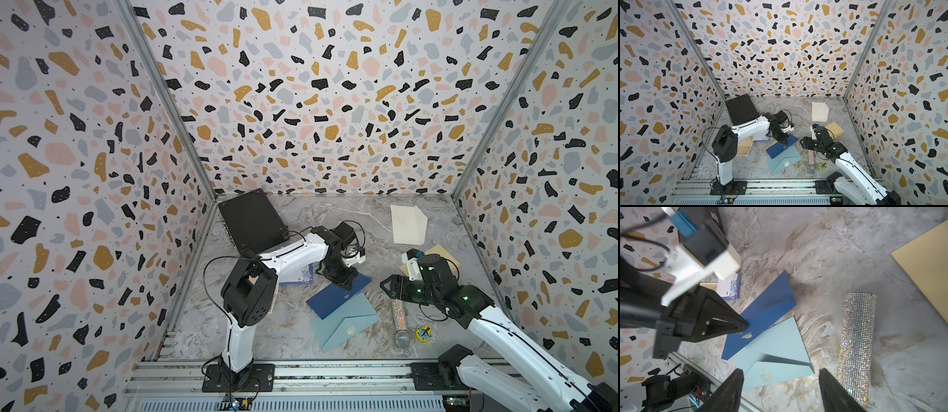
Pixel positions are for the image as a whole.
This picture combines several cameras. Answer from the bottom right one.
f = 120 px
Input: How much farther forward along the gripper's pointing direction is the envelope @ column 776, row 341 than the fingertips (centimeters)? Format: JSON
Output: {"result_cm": 14}
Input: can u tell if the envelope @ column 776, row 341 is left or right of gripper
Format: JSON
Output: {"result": "left"}
